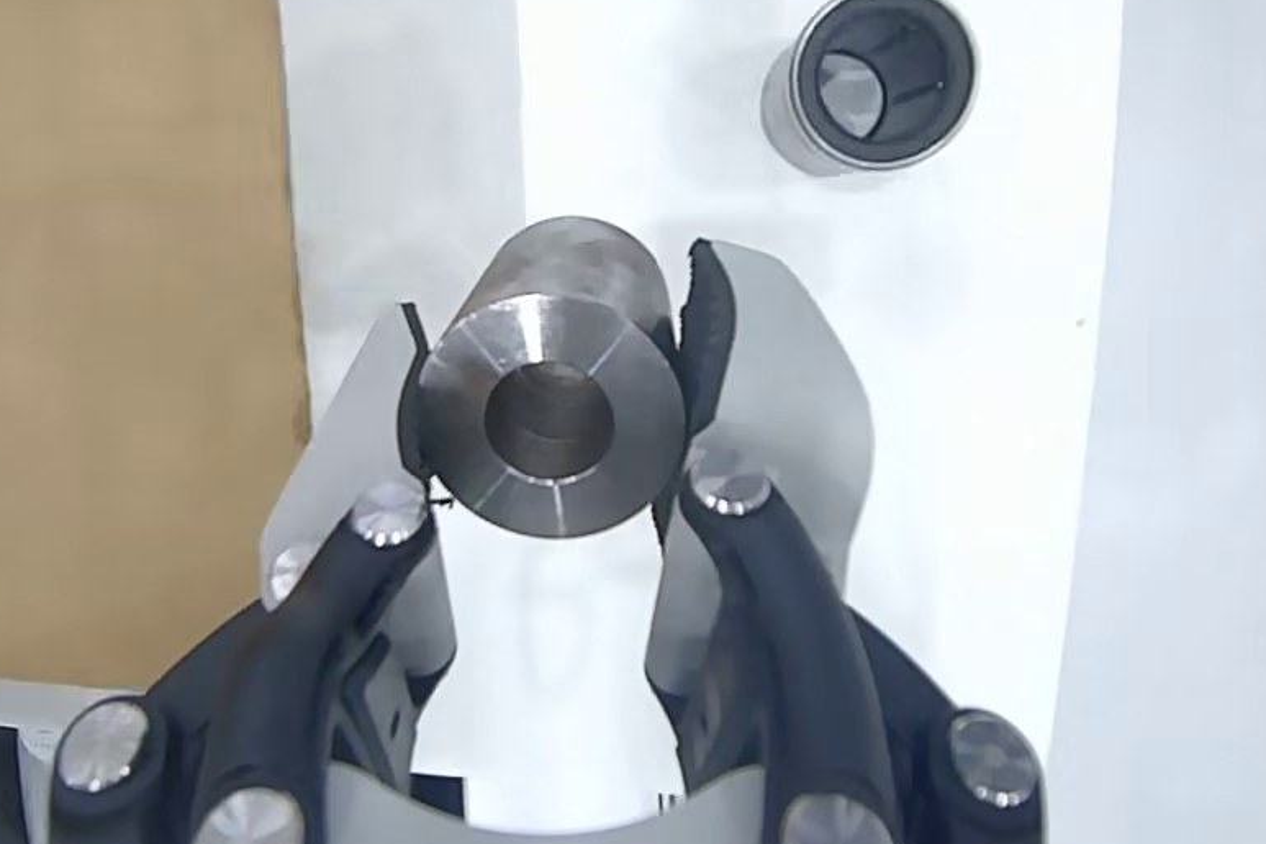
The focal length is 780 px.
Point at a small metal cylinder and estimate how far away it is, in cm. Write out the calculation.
Pixel: (549, 389)
Endpoints: (422, 397), (671, 362)
Span in the image = sqrt((671 - 422)^2 + (397 - 362)^2) = 251 px
Physical span: about 3.4 cm
Distance from the camera = focal length * physical span / span in the image = 780 * 3.4 / 251 = 10.6 cm
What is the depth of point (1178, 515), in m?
0.839
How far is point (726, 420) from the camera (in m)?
0.097
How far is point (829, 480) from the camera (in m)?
0.093
